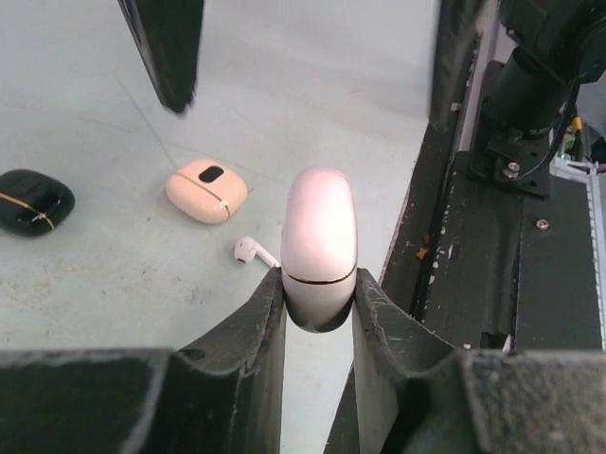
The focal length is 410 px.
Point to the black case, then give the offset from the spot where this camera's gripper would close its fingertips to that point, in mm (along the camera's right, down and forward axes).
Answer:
[23,200], offset (-185, -35, 121)

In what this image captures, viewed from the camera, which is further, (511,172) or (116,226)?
(511,172)

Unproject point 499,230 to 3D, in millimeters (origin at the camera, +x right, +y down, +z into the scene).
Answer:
(154, 3, 308)

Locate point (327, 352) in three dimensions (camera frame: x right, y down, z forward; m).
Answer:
(0.015, 0.076, 0.246)

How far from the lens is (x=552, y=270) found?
0.933 feet

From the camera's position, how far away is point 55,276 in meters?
0.27

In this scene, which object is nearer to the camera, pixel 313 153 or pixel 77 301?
pixel 77 301

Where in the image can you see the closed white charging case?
[317, 240]

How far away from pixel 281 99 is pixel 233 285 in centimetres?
20.3

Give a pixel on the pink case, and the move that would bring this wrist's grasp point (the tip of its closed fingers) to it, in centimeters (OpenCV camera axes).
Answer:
[206, 188], offset (-7.3, -4.4, 13.6)

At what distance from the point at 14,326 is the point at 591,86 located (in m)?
0.59

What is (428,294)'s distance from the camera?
0.27m

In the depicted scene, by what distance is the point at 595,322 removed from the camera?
261mm

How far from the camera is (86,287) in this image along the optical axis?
0.26 metres

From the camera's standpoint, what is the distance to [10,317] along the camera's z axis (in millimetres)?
247

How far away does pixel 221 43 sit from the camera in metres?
0.44

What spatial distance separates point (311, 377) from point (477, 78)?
375 mm

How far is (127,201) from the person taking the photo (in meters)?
0.30

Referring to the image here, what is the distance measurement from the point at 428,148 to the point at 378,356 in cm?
32.8

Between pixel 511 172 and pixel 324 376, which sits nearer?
pixel 324 376
